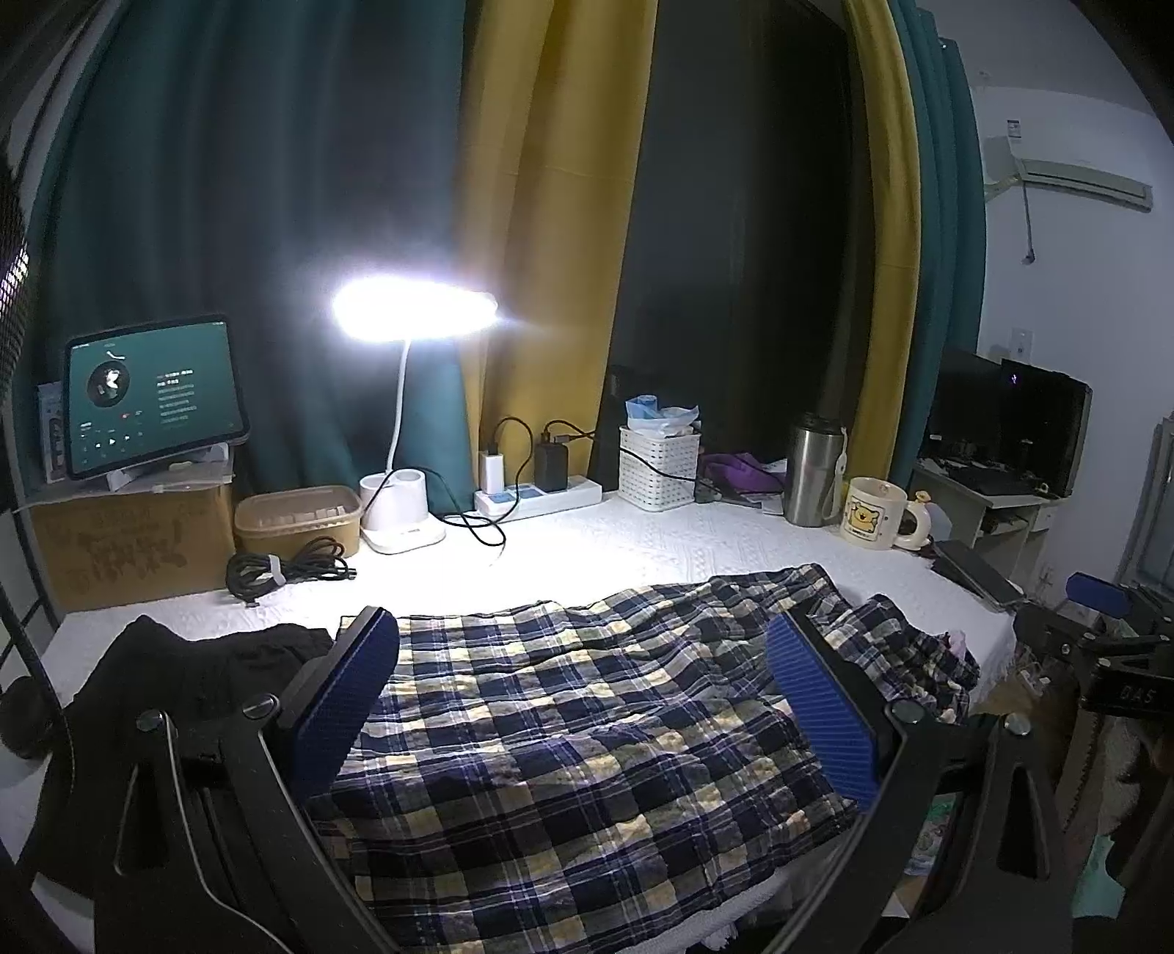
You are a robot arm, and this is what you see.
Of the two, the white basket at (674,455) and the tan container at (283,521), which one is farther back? the white basket
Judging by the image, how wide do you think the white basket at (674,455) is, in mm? 119 mm
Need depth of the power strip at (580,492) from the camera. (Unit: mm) 672 mm
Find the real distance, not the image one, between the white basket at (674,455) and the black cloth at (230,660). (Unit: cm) 60.2 cm
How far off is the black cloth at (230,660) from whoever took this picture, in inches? 10.2 in
